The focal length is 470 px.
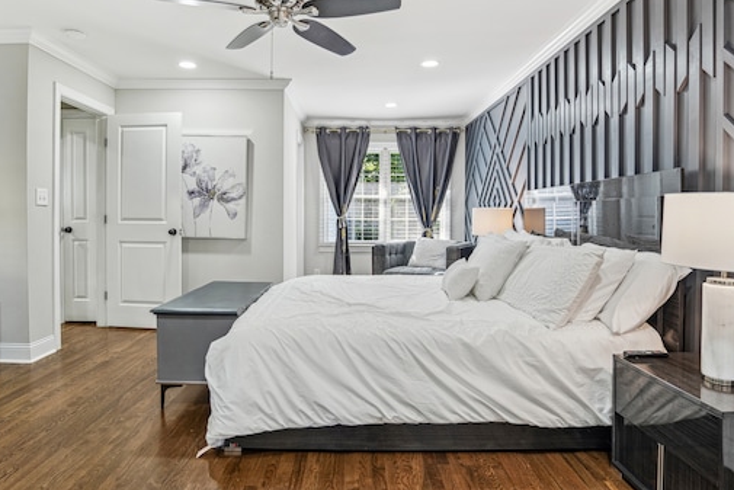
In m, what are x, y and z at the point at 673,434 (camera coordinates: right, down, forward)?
(1.08, 0.66, 1.74)

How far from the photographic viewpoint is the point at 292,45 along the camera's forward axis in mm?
3676

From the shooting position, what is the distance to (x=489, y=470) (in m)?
2.17

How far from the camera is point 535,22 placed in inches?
127

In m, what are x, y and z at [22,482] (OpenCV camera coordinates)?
(-1.45, 1.00, 2.01)

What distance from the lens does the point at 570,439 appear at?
7.56 ft

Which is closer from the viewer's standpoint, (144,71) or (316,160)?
(144,71)

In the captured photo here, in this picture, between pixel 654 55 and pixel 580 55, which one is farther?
pixel 580 55

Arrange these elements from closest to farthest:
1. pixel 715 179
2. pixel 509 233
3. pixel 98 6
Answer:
pixel 715 179 → pixel 98 6 → pixel 509 233

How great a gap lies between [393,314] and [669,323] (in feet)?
4.30

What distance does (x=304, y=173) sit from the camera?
21.7ft

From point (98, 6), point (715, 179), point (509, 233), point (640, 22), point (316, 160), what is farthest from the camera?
point (316, 160)

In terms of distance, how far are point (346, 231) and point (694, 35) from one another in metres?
4.79

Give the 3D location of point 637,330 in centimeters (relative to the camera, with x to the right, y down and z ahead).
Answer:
(126, 40, 227)

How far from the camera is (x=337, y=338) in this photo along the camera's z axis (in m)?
2.21

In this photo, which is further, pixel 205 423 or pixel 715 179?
pixel 205 423

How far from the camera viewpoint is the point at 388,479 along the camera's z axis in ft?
6.85

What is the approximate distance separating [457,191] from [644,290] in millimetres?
4494

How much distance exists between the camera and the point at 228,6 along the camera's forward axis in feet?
7.51

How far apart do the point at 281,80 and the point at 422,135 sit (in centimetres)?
250

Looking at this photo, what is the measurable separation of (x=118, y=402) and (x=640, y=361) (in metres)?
2.81

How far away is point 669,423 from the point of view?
1.77 m

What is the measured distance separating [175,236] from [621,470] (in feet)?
13.0
